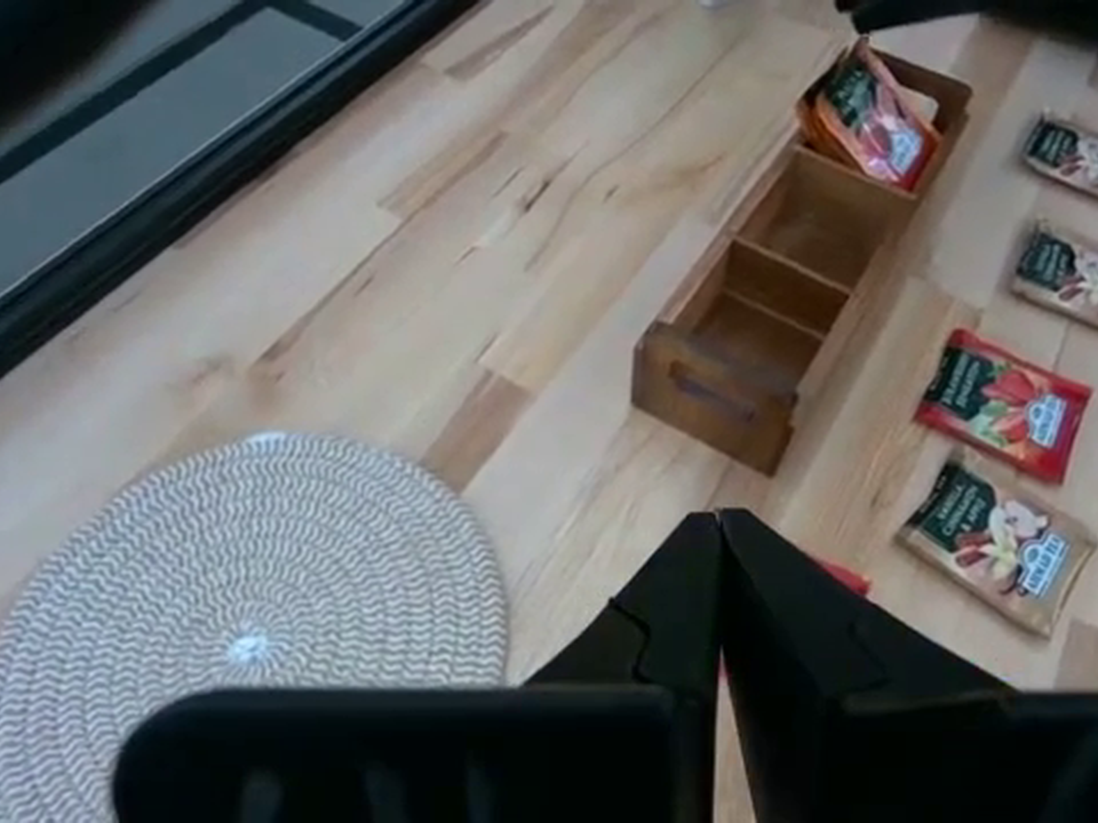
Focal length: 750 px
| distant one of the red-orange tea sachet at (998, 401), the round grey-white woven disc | The red-orange tea sachet |
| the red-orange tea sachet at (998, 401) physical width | 7.3 centimetres |
